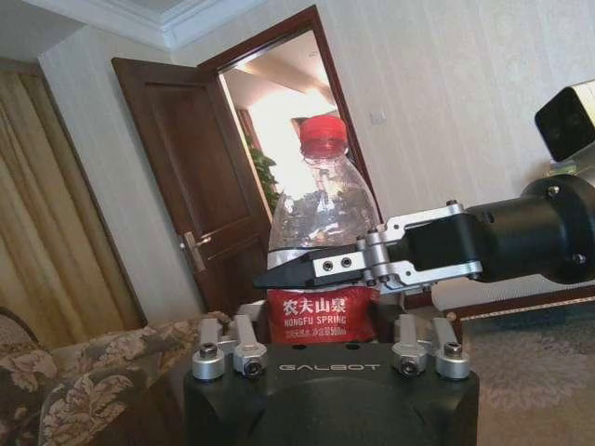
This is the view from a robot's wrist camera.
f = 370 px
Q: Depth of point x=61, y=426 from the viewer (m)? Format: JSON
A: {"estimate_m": 1.04}
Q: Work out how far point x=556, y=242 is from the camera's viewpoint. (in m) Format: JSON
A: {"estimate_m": 0.21}
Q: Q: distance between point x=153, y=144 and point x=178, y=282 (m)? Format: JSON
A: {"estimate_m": 0.81}
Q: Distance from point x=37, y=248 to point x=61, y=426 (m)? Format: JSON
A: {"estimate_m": 1.55}
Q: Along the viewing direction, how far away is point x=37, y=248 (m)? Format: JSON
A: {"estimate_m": 2.21}
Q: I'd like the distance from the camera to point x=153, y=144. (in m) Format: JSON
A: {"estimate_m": 2.04}
